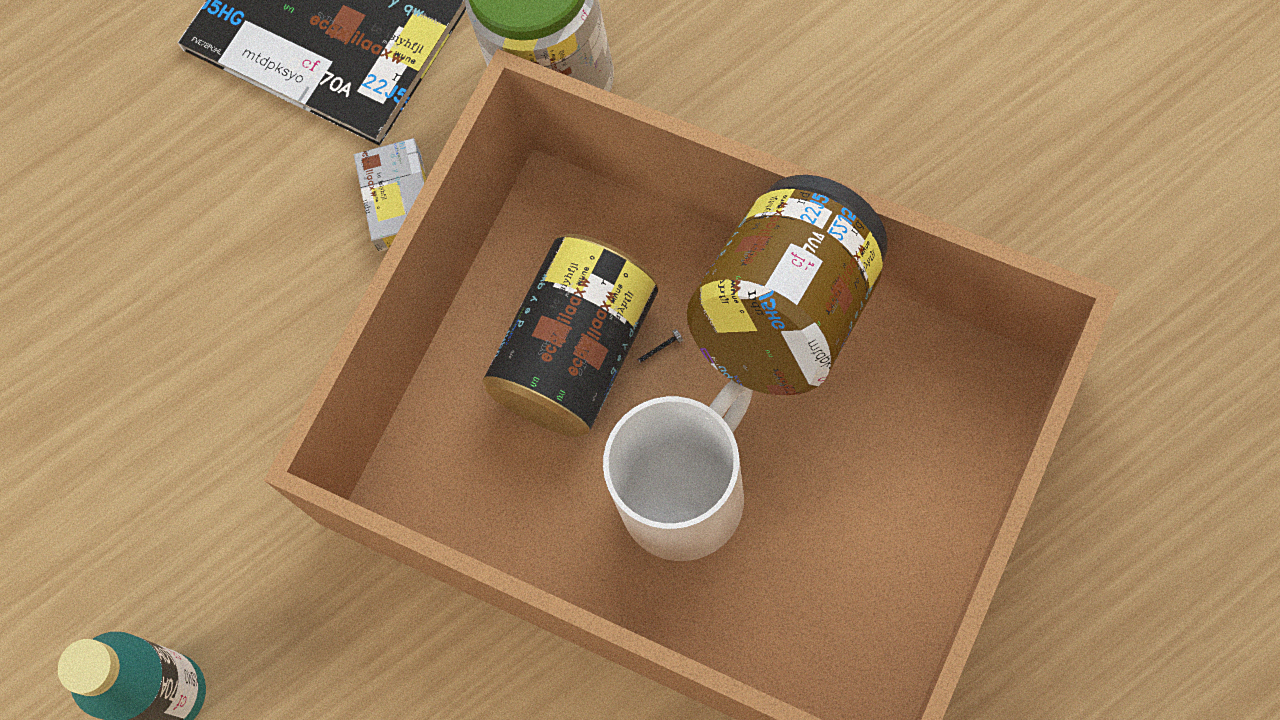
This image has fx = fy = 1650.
**is the jar at pixel 789,285 over 6 cm wide
Yes or no?**
yes

**What would the jar at pixel 789,285 measure tip to tip? Give it in cm. A rough figure will do. Tell me briefly.**
around 13 cm

**For the box at pixel 389,187 and the jar at pixel 789,285, which is farther from the camera? Answer in a sentence.**
The box is farther.

**Work out how far the mug at pixel 679,473 is from the camera's viewpoint. Give it in cm. A rough figure will do. Answer in a sentence.**
It's about 104 cm away.

